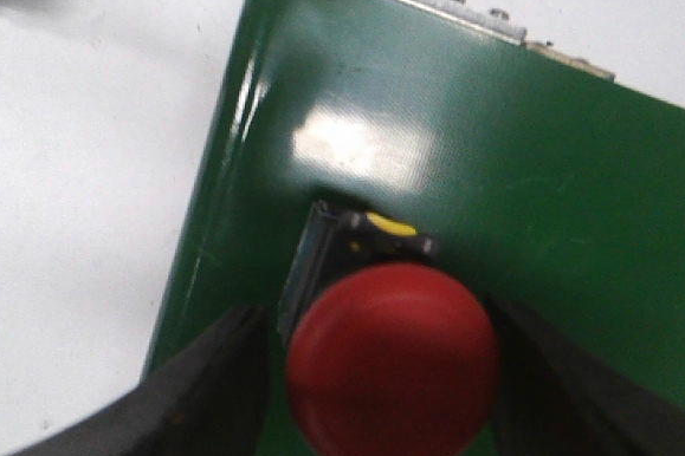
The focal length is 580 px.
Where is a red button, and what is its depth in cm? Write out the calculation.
Location: (393, 366)
Edges: (288, 372), (497, 372)
Size in pixels = 497 - 288 = 209 px
Real size ≈ 3.9 cm
Distance = focal length × real size / size in pixels = 580 × 3.9 / 209 = 10.8 cm
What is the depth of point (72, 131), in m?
0.22
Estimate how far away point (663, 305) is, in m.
0.19
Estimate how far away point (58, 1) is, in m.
0.21
